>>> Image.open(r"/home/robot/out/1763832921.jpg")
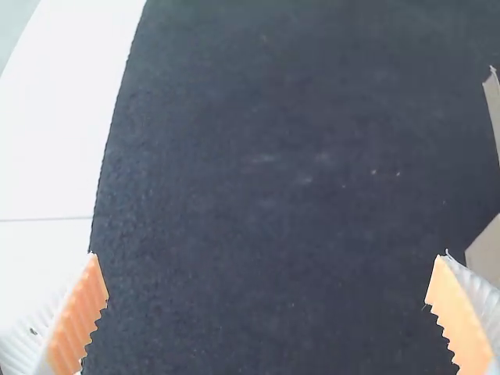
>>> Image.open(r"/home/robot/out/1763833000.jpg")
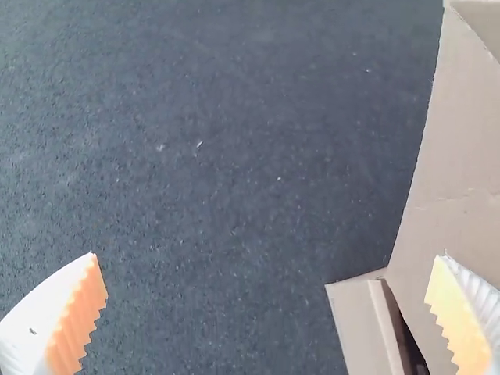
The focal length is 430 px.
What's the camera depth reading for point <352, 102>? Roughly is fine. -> about 0.30 m
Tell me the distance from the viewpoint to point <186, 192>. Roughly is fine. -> about 0.27 m
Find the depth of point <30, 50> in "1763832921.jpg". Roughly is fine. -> about 0.58 m
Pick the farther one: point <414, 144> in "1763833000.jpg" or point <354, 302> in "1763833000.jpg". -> point <414, 144> in "1763833000.jpg"
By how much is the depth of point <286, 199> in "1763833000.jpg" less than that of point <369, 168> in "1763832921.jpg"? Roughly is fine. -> 0.15 m
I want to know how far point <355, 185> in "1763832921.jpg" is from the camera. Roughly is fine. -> about 0.42 m
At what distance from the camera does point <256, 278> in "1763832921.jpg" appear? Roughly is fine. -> about 0.38 m
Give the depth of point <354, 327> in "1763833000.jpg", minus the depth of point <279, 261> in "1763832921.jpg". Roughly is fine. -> -0.17 m
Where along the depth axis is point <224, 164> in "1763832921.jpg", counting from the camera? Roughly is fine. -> about 0.43 m
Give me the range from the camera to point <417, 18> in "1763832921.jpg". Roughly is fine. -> about 0.53 m
